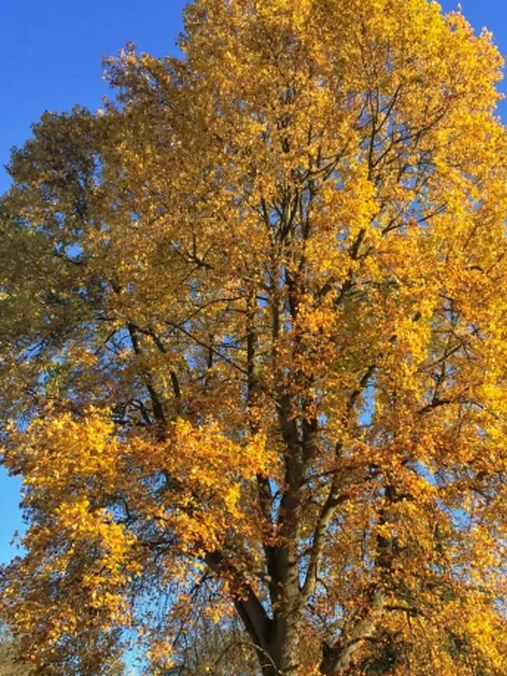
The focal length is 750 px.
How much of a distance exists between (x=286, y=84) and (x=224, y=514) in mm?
8438

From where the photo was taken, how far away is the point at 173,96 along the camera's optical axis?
1583 centimetres

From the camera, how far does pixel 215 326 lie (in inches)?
655

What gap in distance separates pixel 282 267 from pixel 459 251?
3.46 meters

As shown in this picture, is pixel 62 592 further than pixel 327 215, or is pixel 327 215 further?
pixel 327 215

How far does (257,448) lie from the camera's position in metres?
12.4

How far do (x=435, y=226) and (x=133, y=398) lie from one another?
23.9 feet

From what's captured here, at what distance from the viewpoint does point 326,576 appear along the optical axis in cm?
1525

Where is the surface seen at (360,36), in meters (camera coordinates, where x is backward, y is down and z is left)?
(-14.73, -5.77, -2.06)

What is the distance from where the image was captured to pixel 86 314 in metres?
15.7

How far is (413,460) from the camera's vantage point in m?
13.0

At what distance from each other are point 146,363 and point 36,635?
534cm

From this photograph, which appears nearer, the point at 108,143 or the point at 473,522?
the point at 473,522

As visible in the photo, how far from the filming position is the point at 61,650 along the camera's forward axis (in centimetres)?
1279

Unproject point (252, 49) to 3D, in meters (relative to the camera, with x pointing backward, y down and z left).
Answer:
(-15.15, -5.64, 0.00)

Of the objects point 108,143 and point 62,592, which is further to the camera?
point 108,143

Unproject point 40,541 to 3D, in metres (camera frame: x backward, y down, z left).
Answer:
(-11.57, 3.12, 3.26)

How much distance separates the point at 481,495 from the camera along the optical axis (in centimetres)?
1358

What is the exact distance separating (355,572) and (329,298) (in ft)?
17.0

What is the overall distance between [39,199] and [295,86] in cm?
578

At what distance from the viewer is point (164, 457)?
11.8 meters
